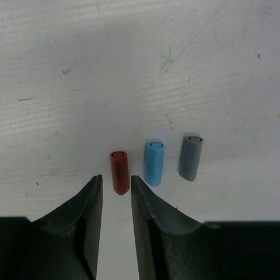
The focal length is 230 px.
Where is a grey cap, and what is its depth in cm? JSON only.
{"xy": [191, 156], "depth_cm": 15.8}
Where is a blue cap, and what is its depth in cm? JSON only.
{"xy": [154, 162], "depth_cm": 15.9}
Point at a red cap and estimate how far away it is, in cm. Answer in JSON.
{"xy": [119, 169], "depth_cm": 16.2}
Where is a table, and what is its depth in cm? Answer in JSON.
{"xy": [14, 70], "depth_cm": 14.0}
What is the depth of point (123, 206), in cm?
18.6
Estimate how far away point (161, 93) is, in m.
0.147
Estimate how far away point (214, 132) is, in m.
0.159
